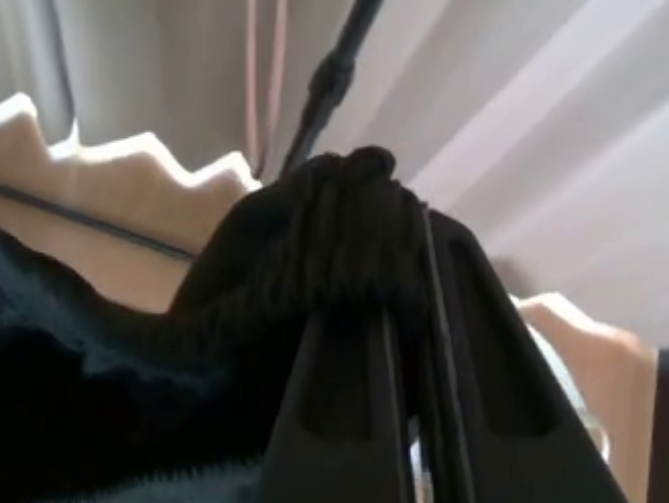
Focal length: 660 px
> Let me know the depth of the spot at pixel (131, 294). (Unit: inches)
Estimated at 50.3 in.
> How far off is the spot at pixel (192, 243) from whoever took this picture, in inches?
53.0 in from the camera.
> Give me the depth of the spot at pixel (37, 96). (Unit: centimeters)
The camera is 116.0 cm from the spot at pixel (37, 96).
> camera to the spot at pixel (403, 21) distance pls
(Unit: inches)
That's 34.2 in.
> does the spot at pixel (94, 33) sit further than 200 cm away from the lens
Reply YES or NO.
NO
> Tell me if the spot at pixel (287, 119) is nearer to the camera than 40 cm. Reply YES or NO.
NO
